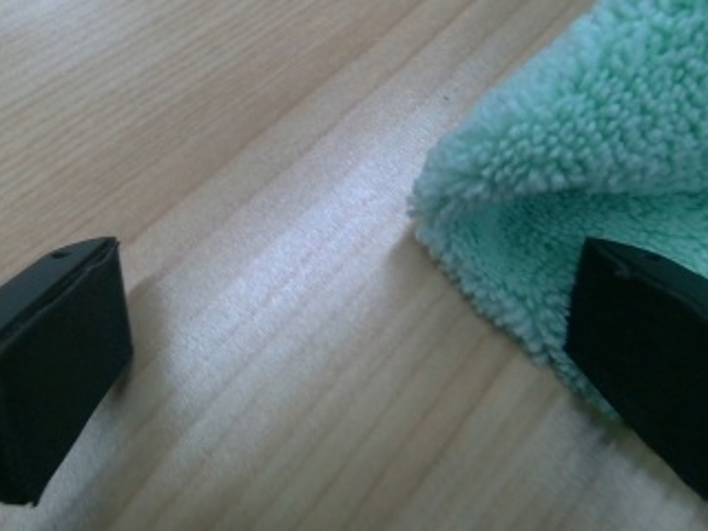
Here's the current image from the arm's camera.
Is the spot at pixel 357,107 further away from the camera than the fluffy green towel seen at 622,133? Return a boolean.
True
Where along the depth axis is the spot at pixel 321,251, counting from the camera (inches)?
It's about 4in away.
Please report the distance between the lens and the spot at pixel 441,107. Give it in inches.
Depth: 5in.
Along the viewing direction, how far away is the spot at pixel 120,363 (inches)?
Looks like 3in.
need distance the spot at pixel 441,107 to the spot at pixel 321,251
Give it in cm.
It's about 5cm.
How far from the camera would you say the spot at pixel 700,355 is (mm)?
That's 66mm.
